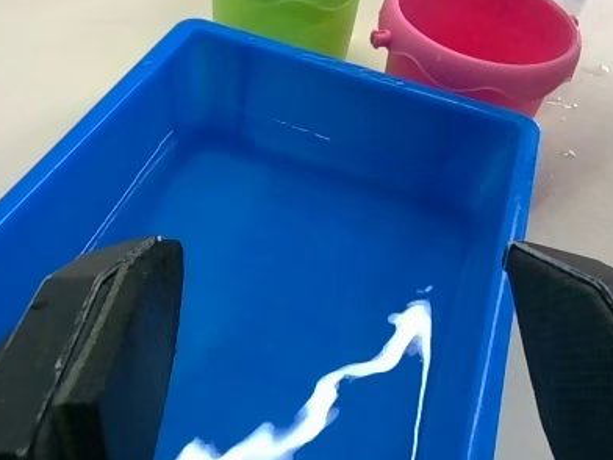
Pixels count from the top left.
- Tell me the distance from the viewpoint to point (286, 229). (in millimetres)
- ~310 mm
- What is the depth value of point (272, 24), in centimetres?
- ~34.3 cm
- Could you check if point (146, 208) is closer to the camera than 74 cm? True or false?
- True
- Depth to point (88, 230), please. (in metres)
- ~0.273 m
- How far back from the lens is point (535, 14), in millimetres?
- ~366 mm
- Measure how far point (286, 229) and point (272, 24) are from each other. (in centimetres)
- ~12.0 cm
